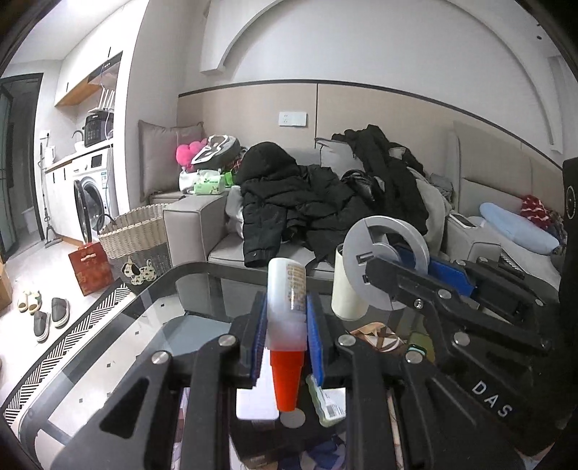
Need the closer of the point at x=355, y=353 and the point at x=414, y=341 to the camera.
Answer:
The point at x=355, y=353.
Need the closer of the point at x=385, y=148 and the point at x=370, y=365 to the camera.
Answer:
The point at x=370, y=365.
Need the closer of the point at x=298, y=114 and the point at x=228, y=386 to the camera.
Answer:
The point at x=228, y=386.
